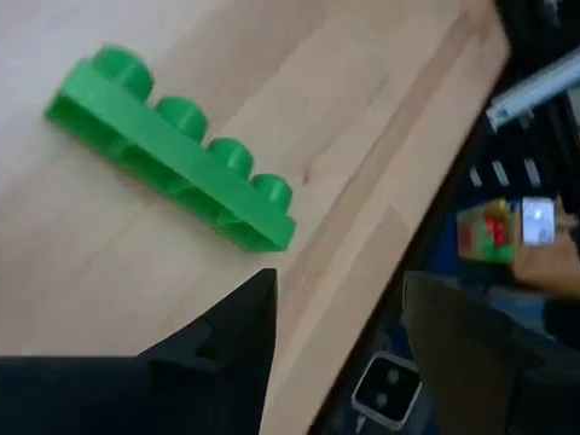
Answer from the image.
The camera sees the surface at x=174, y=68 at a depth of 8 in.
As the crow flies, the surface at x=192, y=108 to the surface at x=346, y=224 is 6 in.
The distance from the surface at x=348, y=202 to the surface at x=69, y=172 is 7 in.
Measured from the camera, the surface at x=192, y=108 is 7 in away.
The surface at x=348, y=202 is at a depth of 12 in.
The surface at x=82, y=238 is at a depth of 7 in.
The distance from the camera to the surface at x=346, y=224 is 11 in.
